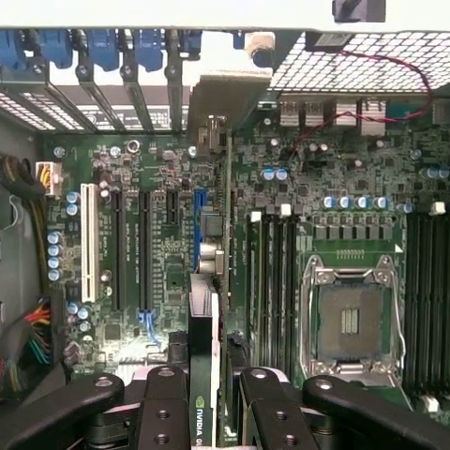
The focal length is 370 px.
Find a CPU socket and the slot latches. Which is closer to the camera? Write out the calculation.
CPU socket: pixel (355, 320), depth ≈ 28.3 cm
Slot latches: pixel (1, 48), depth ≈ 15.3 cm
Compare the depths: 15.3 < 28.3
Closer to the camera: slot latches
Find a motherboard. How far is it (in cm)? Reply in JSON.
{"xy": [172, 169], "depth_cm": 27.7}
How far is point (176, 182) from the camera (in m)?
0.28
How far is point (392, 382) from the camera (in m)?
0.28
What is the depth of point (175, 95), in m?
0.19
